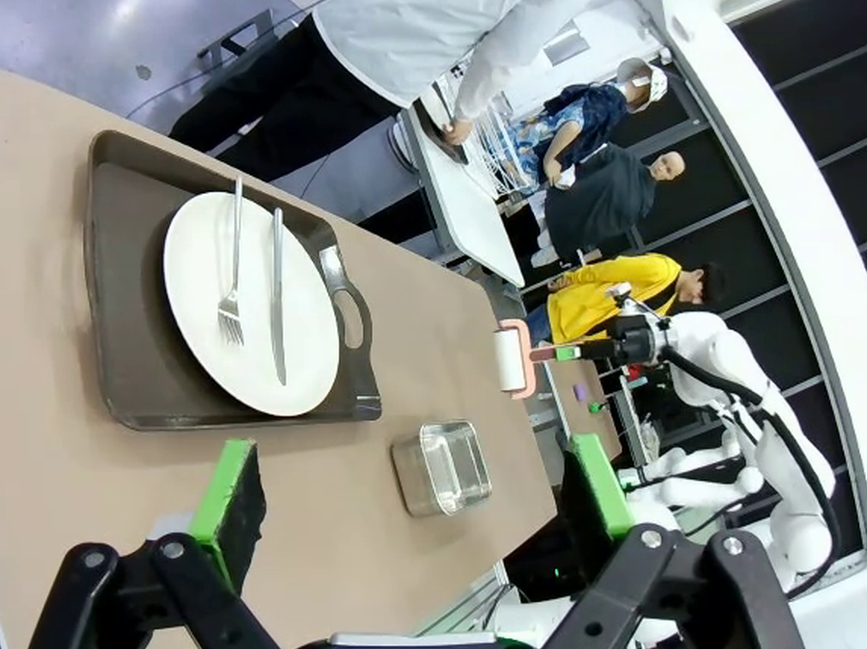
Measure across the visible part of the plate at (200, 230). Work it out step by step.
Physical size ≈ 25.1 cm
Edge pixels: (192, 200), (311, 409)
Apparent size = √((311 - 192)² + (409 - 200)²) = 241 px
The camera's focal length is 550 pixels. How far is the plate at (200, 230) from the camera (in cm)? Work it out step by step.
Depth = focal length · physical size / apparent size = 550 · 25.1 / 241 = 57.3 cm
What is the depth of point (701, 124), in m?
3.531
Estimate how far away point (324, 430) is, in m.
0.609
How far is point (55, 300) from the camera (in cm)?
37.5
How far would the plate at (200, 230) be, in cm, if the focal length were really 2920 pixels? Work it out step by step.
Depth = focal length · physical size / apparent size = 2920 · 25.1 / 241 = 304.1 cm
